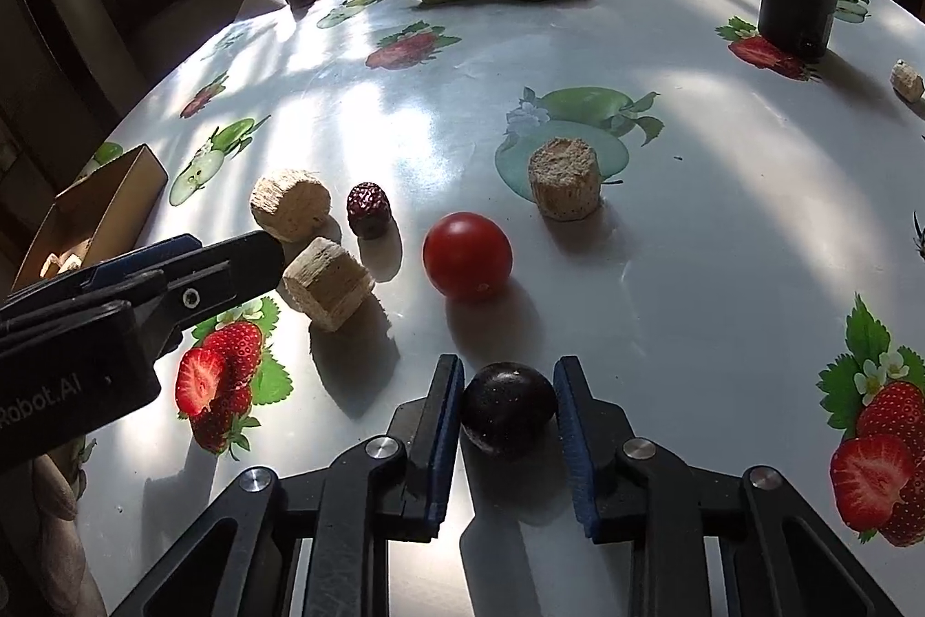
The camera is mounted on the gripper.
In pixel coordinates with the origin at the top-left and y increasing downward, which has the smaller y value: the tomato at (467, 255) or the plum? The tomato.
Were the wrist camera rolled upside down about its lens axis, would the plum show up to the right or left of the date? Left.
If the date and the plum swapped places, on which side of the date would the plum then be in the image, right or left? Left.
A guess about which side of the cup the tomato at (467, 255) is on turned out correct. Which side was guessed, left or right? Left.
Horizontally speaking, is the tomato at (467, 255) between the cup and the right edge of the image? No.
Suppose you list the objects from nearest to farthest relative to the camera. Is the cup listed later than the plum? Yes.
